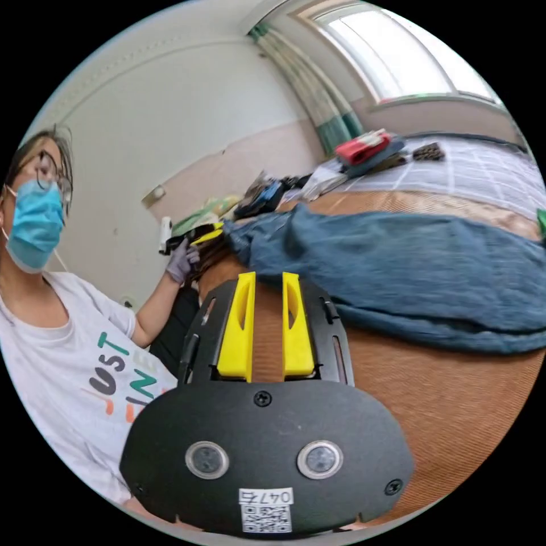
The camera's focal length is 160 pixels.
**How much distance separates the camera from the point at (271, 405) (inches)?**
Somewhere near 1.7 in.

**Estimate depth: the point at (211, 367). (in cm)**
About 6.1 cm from the camera.

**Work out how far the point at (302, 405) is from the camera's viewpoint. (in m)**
Around 0.044 m.

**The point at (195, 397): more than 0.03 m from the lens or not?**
yes

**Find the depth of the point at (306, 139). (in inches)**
I'd say 77.8 in.

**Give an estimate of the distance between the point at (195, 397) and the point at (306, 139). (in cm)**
Approximately 302.2 cm.

